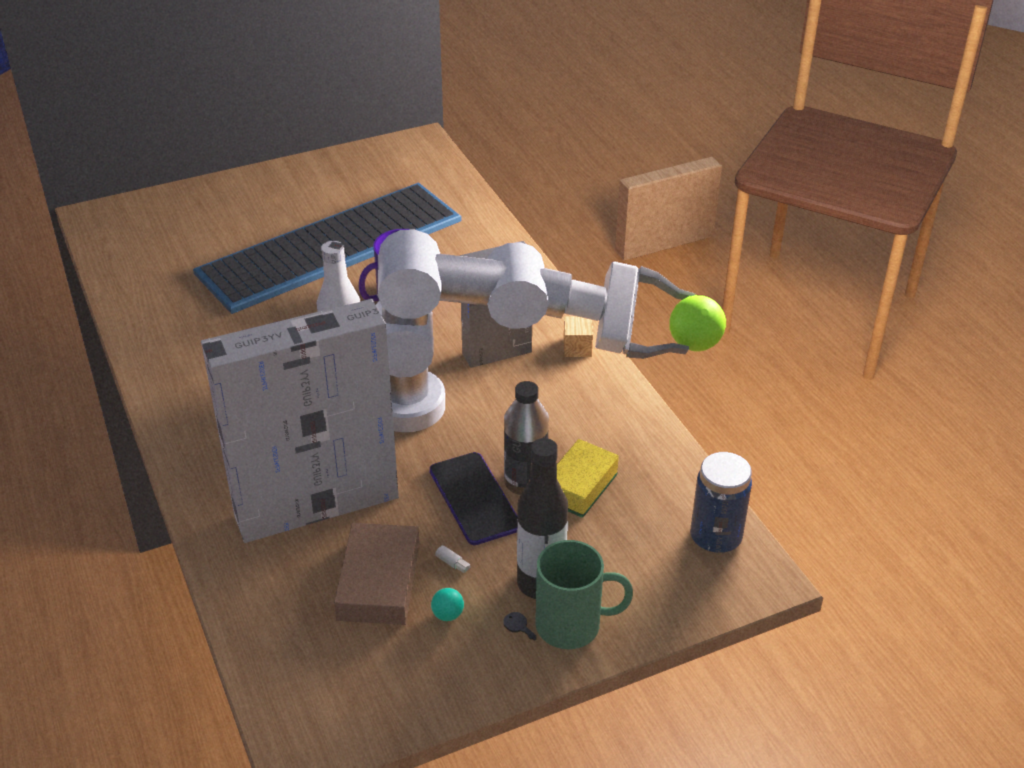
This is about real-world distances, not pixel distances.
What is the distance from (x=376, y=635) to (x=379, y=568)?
8.3cm

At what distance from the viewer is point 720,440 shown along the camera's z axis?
314.6 cm

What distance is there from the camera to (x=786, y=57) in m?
4.59

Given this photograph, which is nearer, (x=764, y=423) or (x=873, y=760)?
(x=873, y=760)

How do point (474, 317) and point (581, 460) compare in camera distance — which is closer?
point (581, 460)

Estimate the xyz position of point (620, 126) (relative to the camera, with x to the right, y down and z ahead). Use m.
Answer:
(0.343, -0.814, 4.237)

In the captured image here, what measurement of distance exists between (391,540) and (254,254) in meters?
0.69

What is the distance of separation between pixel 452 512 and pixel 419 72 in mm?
1012

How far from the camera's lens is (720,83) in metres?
4.45

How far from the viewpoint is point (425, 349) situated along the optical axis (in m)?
1.79

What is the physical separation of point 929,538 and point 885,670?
39.1 cm

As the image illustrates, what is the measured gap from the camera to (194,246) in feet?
7.28

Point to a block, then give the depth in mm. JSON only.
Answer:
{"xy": [578, 337], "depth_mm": 1981}

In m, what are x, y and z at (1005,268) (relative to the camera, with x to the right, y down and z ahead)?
(1.351, -0.316, 3.668)

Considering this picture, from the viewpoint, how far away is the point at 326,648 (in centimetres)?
159.4

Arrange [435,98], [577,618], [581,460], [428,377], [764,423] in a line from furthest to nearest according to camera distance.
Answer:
[764,423] → [435,98] → [428,377] → [581,460] → [577,618]

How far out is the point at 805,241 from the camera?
3.76m

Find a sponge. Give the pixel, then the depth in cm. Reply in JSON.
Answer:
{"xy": [585, 475], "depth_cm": 176.3}

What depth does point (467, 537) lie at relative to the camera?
171.9 centimetres
